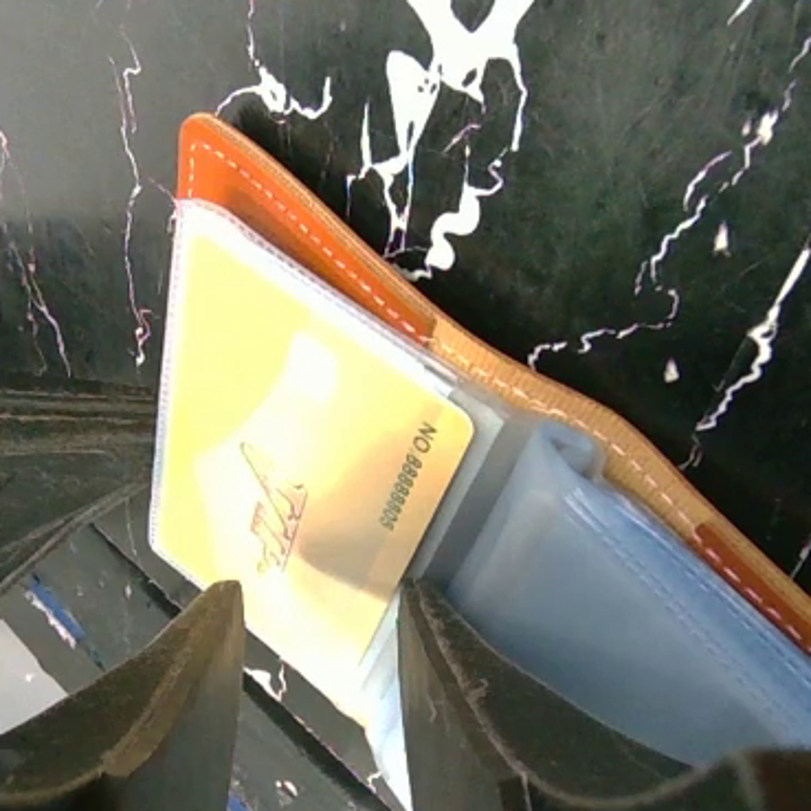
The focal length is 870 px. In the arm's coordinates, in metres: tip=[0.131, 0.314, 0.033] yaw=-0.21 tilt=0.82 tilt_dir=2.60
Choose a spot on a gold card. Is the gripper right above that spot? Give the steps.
Gold card: at (310, 436)
Spot straight below the gripper: (351, 581)
Offset right in the picture ~ -0.008 m
Offset up in the picture ~ 0.028 m
Picture right, in the arm's axes = (cos(yaw), sin(yaw)) = (cos(-0.21), sin(-0.21)) = (0.978, -0.208)
Picture up, in the arm's axes = (-sin(yaw), cos(yaw)) = (0.208, 0.978)
Move = offset right * picture right + offset up * picture up = -0.008 * (0.978, -0.208) + 0.028 * (0.208, 0.978) = (-0.002, 0.029) m
Target = tip + move = (0.131, 0.314) + (-0.002, 0.029) = (0.129, 0.343) m
Length of the move = sqrt((-0.002)**2 + 0.029**2) = 0.029 m
Lined up (within 0.02 m)? 0.029 >= 0.02, so no
